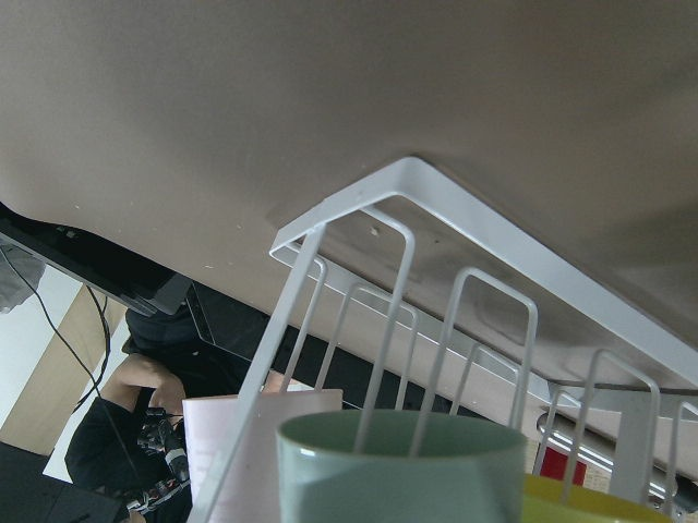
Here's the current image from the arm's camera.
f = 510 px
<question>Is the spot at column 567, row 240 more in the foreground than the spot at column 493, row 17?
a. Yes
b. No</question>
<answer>b. No</answer>
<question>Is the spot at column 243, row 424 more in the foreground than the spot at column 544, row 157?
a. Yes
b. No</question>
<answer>b. No</answer>
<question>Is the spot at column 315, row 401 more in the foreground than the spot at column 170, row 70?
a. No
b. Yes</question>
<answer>a. No</answer>
